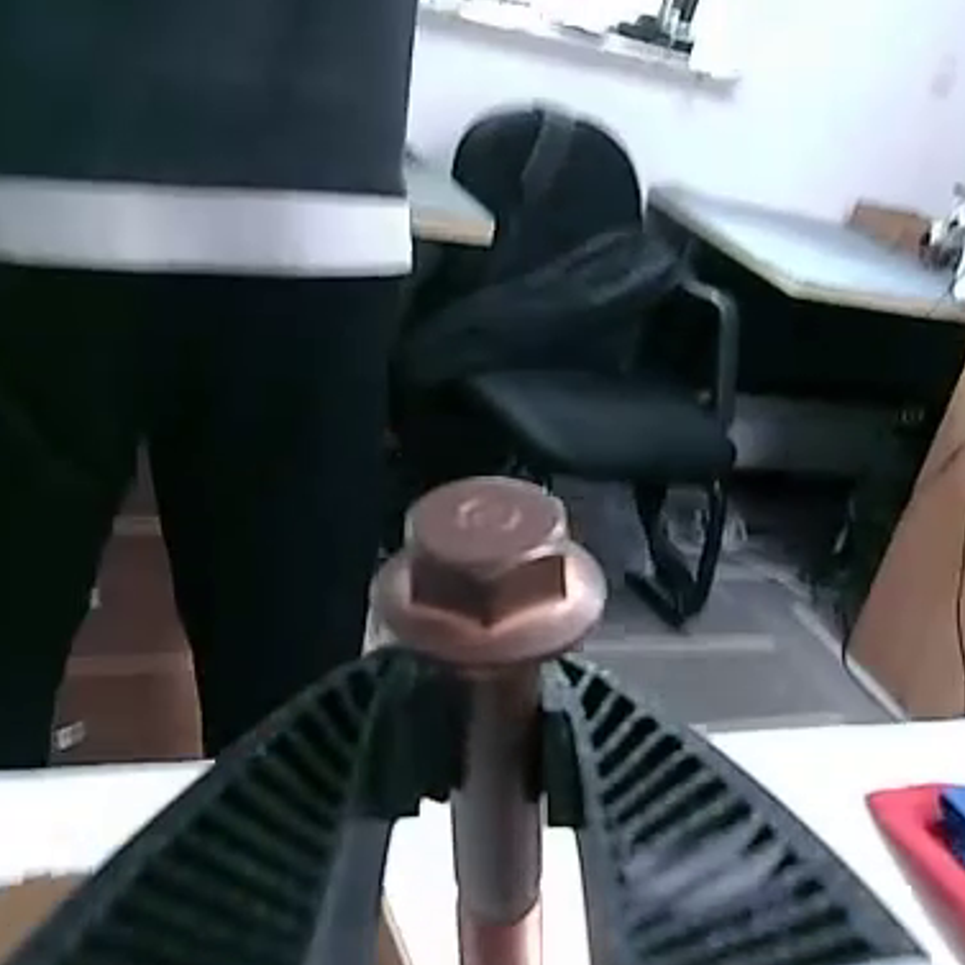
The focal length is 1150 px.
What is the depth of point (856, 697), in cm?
224.0
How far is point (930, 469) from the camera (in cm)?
217.8
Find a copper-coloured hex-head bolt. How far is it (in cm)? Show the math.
Pixel: (487, 590)
Opposite edges: (408, 534), (592, 625)
Span in the image = sqrt((592 - 408)**2 + (625 - 534)**2) = 205 px
Physical span ~ 2.1 cm
Distance from the camera = focal length * physical span / span in the image = 1150 * 2.1 / 205 = 11.8 cm
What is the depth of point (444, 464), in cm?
234.1
